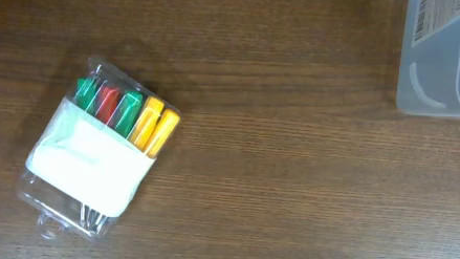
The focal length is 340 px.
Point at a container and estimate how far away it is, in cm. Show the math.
Pixel: (112, 123)
Edge pixels: (45, 131), (137, 186)
Size in pixels = √((137 − 45)² + (186 − 131)²) = 107 px
True size ≈ 6.7 cm
Depth = focal length × true size ÷ size in pixels = 340 × 6.7 ÷ 107 = 21.3 cm
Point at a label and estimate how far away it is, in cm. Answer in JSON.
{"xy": [432, 20], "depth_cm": 19.2}
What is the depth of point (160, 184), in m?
0.251
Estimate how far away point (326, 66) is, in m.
0.240
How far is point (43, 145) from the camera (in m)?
0.218
